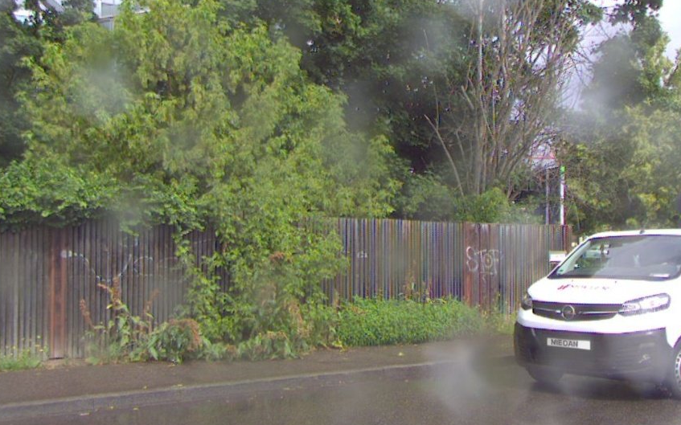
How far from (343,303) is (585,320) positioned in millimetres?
4525

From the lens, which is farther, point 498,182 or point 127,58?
point 498,182

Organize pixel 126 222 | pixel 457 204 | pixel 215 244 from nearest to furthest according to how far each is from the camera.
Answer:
pixel 126 222 → pixel 215 244 → pixel 457 204

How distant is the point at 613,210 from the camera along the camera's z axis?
145ft

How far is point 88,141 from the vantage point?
15386mm

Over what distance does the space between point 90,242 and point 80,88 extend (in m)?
3.49

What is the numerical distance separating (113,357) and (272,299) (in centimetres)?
257

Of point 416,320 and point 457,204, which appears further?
point 457,204

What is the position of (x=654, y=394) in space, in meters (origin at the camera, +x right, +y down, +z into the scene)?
(3.45, 1.94, 9.02)

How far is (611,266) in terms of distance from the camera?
9.45 metres

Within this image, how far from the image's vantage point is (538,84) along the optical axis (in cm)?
1829

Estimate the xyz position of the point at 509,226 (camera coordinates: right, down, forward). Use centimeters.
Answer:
(337, 28, 1629)

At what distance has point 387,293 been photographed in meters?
13.9

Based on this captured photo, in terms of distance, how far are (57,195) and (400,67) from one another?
9449 mm

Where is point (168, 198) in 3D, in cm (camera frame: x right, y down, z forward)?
(-244, -18, 1106)

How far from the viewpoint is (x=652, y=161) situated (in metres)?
34.7

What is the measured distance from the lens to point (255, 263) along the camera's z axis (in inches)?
451

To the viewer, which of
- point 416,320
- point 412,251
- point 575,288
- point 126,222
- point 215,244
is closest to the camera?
point 575,288

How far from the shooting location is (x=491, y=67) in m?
17.6

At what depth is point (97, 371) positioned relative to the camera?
10450 mm

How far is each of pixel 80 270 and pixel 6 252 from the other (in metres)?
1.02

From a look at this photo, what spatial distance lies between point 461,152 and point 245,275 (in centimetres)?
938

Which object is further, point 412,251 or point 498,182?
point 498,182
